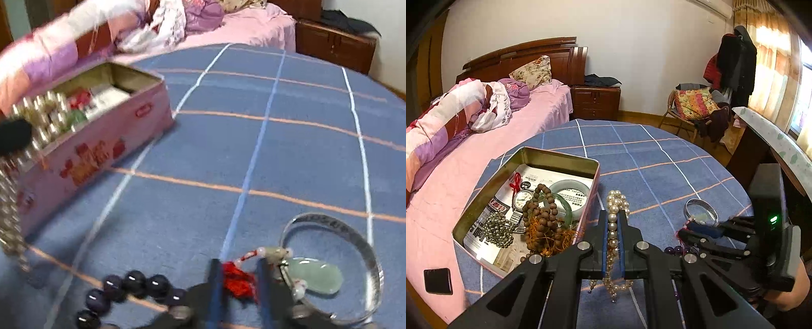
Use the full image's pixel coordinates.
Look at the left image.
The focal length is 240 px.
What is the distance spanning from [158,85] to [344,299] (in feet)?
0.681

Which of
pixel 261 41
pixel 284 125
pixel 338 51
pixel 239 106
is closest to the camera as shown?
pixel 284 125

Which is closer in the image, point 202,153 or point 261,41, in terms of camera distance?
point 202,153

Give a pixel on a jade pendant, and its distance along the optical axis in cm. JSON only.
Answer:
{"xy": [317, 275], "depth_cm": 11.2}

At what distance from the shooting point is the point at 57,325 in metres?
0.105

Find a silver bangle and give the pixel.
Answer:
(367,252)

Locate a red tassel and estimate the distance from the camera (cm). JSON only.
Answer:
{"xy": [236, 283], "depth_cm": 11.1}

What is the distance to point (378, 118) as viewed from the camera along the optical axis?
0.210 meters

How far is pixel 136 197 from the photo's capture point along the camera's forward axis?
0.171 metres

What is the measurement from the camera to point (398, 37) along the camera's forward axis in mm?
1155

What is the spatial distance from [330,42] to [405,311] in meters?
1.616

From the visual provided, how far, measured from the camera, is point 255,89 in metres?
0.261

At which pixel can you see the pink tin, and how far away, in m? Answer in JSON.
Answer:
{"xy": [93, 151], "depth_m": 0.180}

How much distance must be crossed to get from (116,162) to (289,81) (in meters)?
0.215

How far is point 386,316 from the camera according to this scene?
0.084m

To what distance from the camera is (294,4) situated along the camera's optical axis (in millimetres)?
1307

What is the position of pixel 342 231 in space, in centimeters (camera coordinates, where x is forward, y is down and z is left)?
(13.1, 4.1, -8.9)

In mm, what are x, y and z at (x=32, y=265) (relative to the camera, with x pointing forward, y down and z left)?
(136, 68, 133)

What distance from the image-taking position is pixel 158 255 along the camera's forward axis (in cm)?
13.7

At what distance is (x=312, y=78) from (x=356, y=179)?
0.171 m

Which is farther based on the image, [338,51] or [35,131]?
[338,51]
